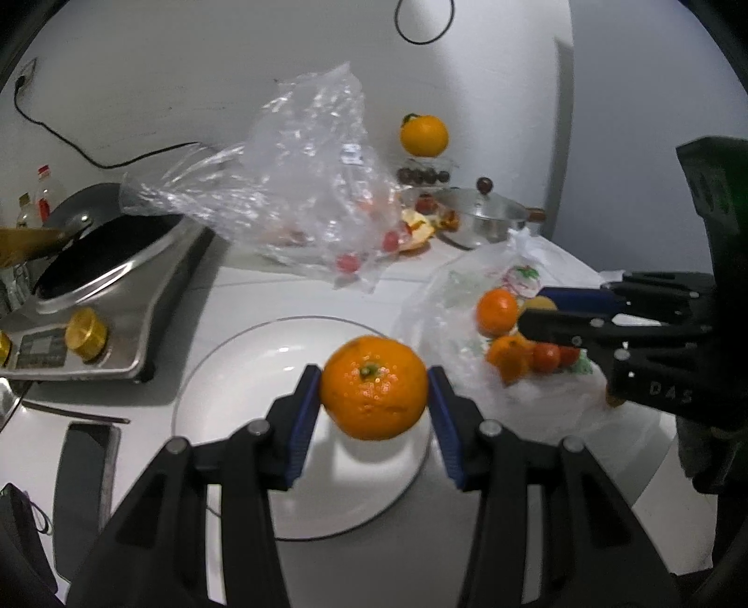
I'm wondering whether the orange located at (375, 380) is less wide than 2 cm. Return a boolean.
false

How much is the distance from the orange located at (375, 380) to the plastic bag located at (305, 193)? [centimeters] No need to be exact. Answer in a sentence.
It comes to 27 cm.

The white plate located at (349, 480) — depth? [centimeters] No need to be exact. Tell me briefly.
Looks like 15 cm.

